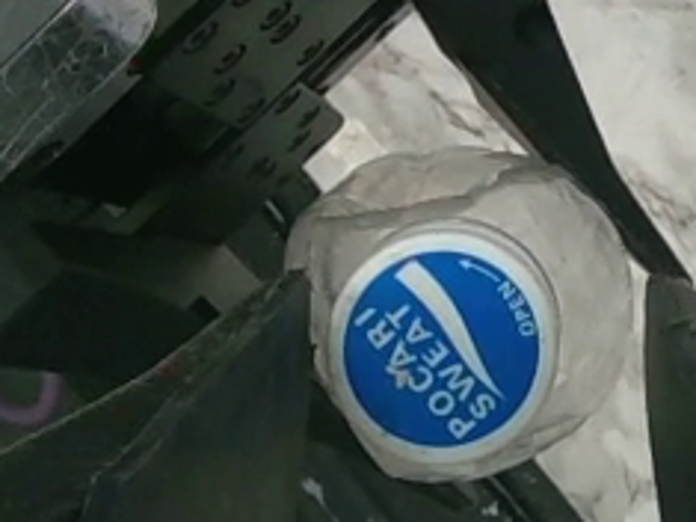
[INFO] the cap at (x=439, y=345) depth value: 14.4 cm
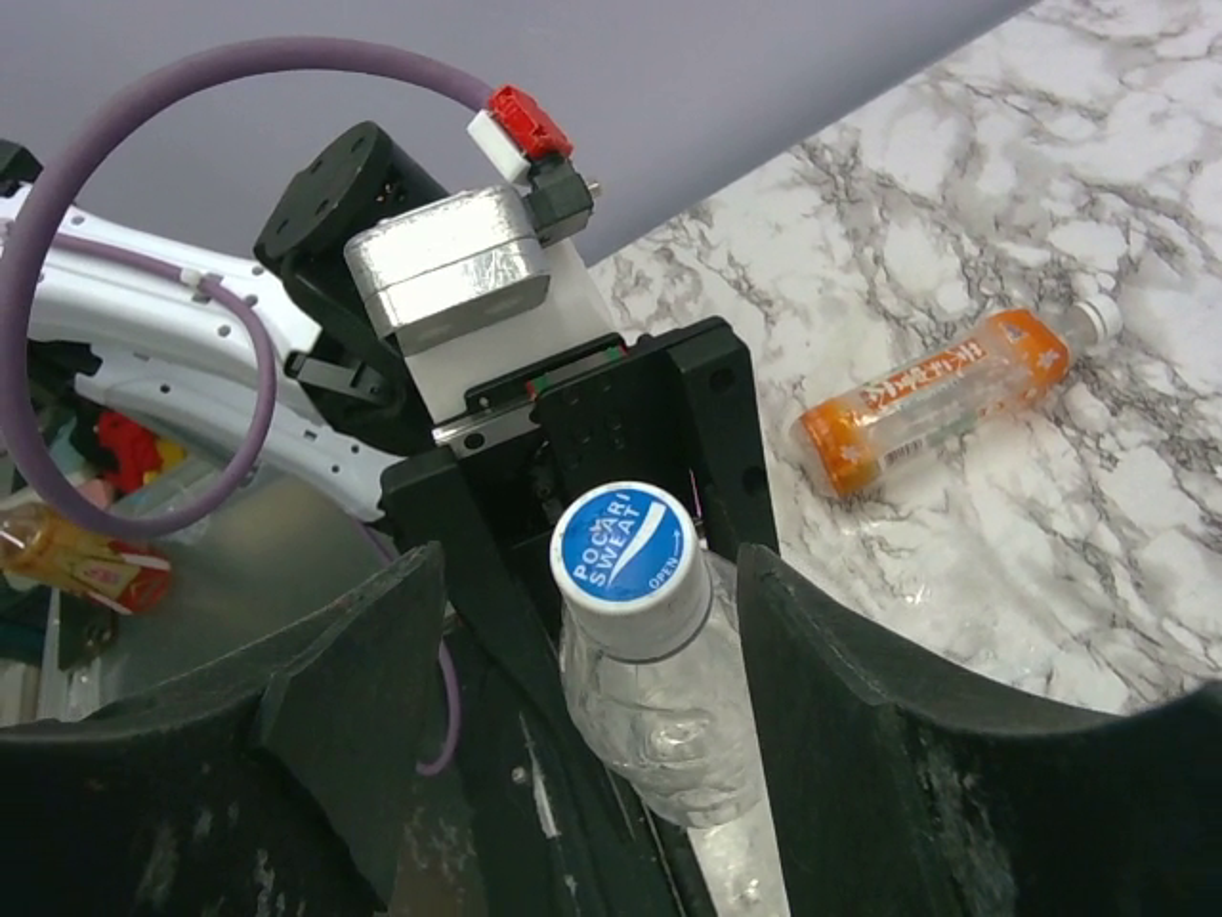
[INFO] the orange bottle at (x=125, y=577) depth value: 75.9 cm
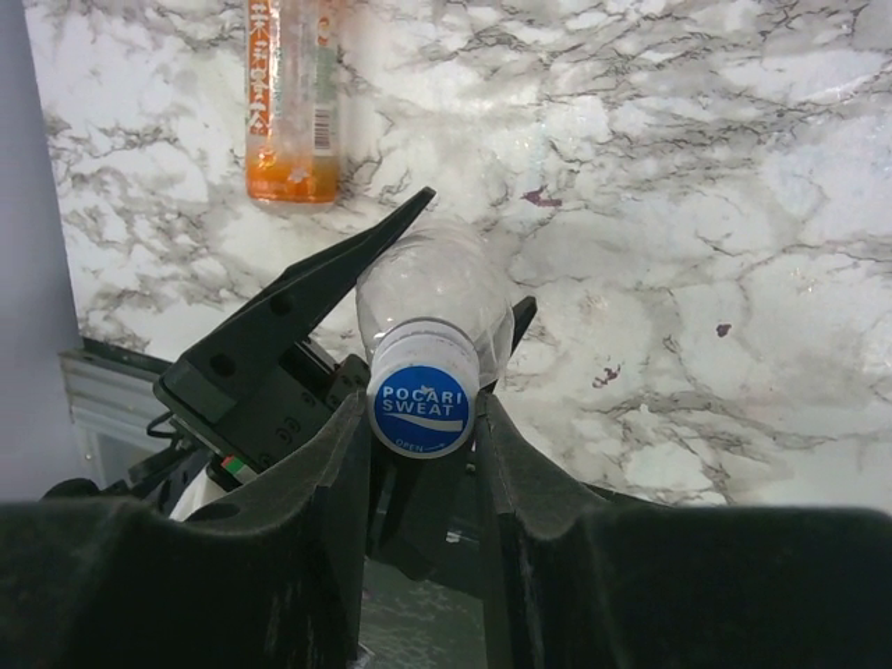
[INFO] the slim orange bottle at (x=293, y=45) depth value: 35.5 cm
